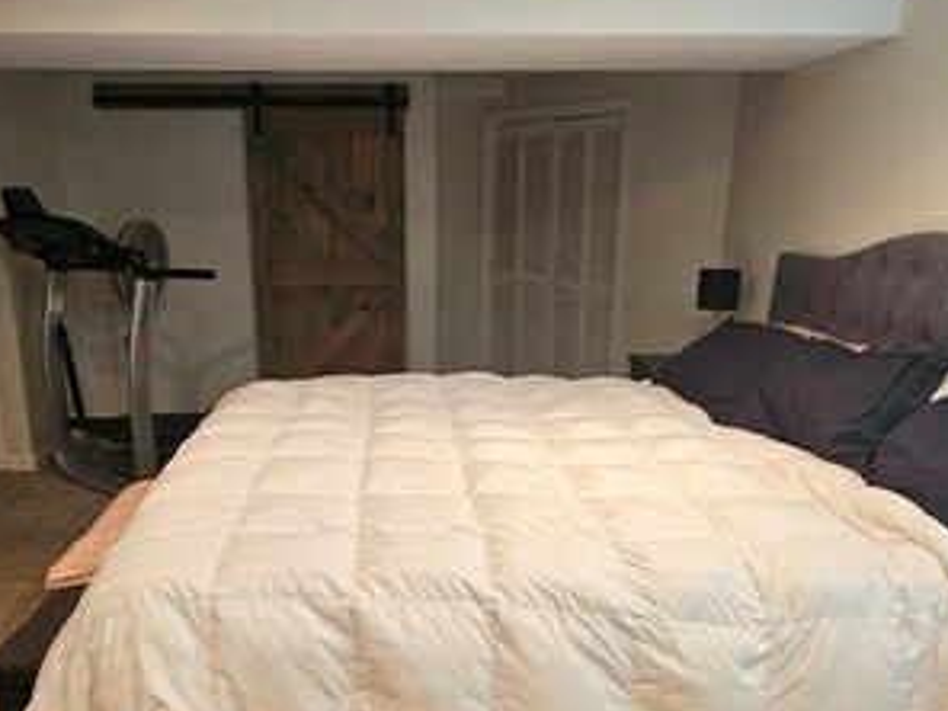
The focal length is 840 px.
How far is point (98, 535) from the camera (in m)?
2.257
